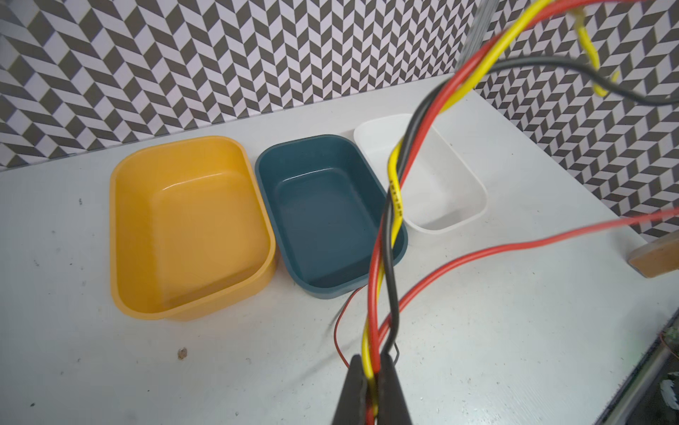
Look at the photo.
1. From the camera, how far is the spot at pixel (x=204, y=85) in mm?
452mm.
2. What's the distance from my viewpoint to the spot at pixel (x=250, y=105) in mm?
519mm.
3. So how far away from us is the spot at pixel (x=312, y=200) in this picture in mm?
430mm.
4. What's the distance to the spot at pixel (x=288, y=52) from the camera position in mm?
492mm.
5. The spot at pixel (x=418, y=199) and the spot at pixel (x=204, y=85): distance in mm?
460mm.
